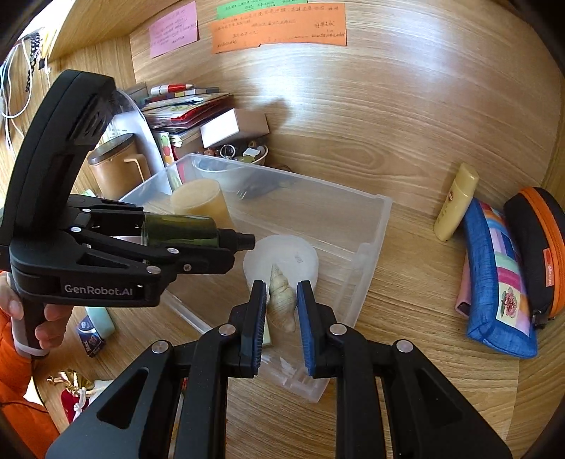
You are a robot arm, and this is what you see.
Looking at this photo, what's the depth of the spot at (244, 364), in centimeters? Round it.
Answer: I'd estimate 6 cm.
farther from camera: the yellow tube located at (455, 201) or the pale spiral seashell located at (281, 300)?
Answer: Farther: the yellow tube
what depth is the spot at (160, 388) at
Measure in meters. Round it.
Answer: I'd estimate 0.05 m.
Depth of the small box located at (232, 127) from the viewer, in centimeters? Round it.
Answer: 25 cm or so.
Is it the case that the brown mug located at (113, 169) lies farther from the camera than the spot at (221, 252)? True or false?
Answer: true
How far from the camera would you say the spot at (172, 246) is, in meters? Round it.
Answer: 0.12 m.
